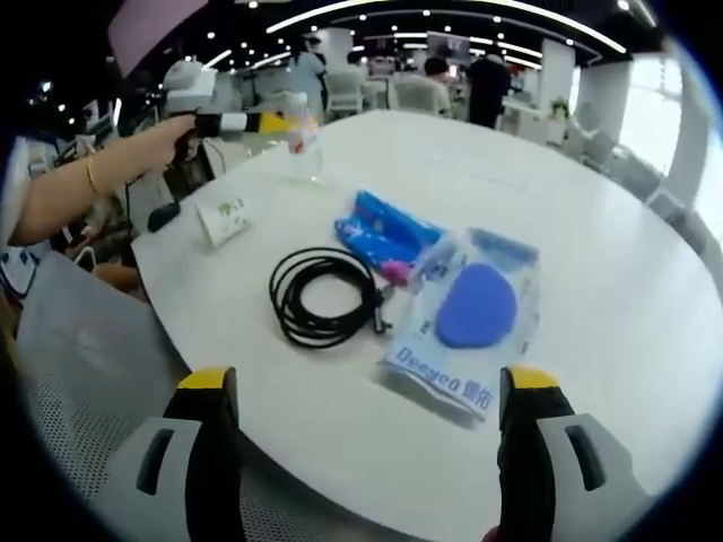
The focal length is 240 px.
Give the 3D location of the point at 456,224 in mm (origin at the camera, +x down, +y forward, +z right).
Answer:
(-62, 325, 131)

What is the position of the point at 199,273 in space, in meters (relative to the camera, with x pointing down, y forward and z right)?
(0.010, 0.279, -0.236)

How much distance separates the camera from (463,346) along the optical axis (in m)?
0.190

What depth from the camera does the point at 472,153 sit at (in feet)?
1.806

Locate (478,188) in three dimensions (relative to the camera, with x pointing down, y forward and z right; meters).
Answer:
(-0.151, 0.405, 0.214)

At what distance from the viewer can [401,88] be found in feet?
6.401

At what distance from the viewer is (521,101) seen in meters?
3.354

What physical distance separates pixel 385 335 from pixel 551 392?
6.21 inches

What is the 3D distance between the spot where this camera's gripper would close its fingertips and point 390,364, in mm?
53

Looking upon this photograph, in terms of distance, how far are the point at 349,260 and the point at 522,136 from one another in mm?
3027

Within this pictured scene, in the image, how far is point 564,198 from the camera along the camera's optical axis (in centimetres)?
40.0

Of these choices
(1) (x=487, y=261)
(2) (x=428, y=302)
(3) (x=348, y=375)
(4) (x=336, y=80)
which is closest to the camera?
(3) (x=348, y=375)

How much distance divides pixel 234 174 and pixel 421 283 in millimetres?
554

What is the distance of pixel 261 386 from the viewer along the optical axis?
7.04 inches

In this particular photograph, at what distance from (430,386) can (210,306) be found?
0.827 ft

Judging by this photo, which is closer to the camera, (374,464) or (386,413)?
(374,464)

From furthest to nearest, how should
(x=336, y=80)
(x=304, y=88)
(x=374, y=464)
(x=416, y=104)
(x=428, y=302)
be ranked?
(x=304, y=88) > (x=336, y=80) > (x=416, y=104) > (x=428, y=302) > (x=374, y=464)

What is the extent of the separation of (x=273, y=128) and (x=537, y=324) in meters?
0.407

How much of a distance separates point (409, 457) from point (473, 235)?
25.5cm

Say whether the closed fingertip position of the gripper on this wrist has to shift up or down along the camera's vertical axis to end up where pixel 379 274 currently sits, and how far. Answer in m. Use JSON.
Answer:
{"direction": "up", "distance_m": 0.046}

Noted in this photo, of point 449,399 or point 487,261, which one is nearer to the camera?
point 449,399

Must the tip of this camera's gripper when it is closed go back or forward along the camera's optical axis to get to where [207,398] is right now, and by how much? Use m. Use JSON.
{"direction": "back", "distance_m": 0.057}

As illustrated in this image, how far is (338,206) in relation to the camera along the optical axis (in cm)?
36.9

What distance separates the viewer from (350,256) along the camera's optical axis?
0.263 meters

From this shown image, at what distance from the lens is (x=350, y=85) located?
2.228 metres

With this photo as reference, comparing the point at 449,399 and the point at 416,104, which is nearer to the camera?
the point at 449,399

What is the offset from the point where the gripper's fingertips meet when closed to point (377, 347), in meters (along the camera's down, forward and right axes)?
(0.017, 0.078, -0.001)
